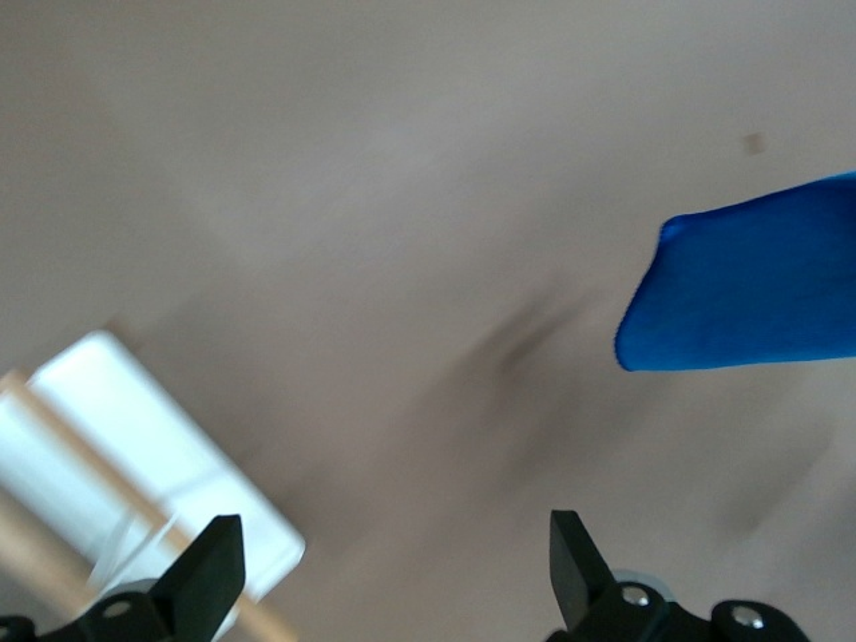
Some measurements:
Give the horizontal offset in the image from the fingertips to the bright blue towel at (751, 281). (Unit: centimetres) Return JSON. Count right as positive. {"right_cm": 19.6}
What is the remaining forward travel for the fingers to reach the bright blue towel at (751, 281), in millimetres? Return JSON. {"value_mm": 144}
